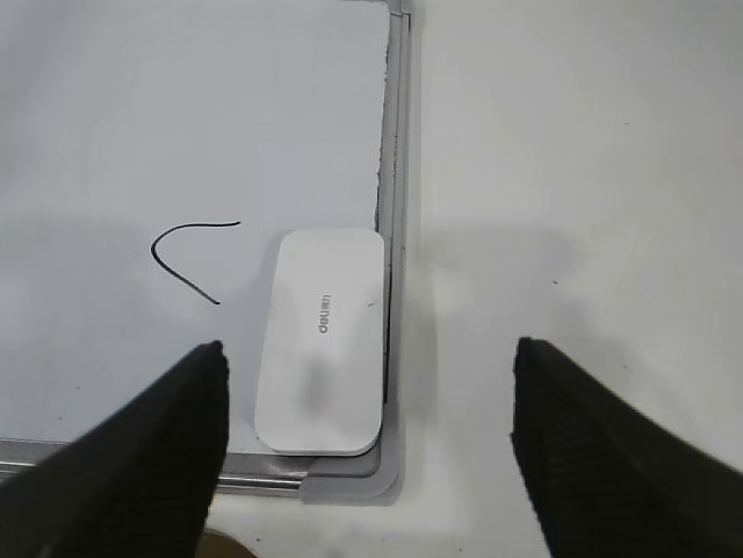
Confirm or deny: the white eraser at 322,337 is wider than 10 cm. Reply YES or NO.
NO
